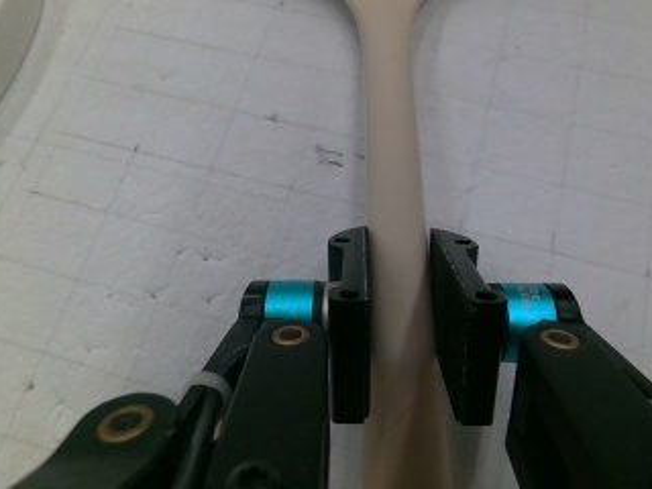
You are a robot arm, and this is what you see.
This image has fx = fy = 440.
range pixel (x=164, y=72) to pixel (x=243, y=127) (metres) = 0.034
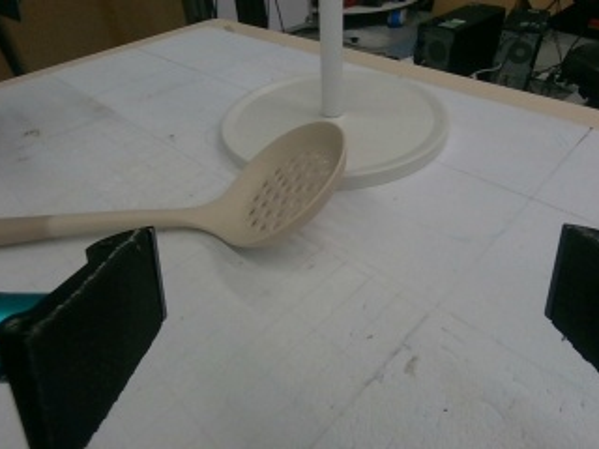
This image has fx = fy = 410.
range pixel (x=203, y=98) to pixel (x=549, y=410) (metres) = 0.418
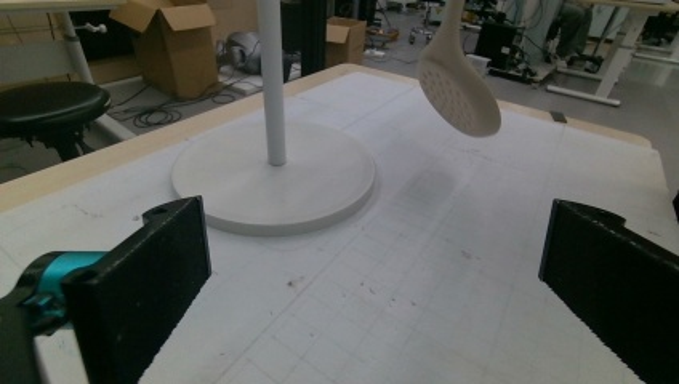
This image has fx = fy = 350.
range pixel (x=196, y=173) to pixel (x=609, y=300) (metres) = 0.344
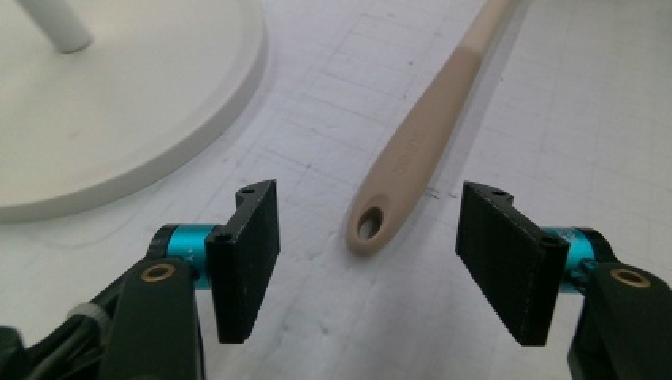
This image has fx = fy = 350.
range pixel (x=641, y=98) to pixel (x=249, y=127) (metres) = 0.208
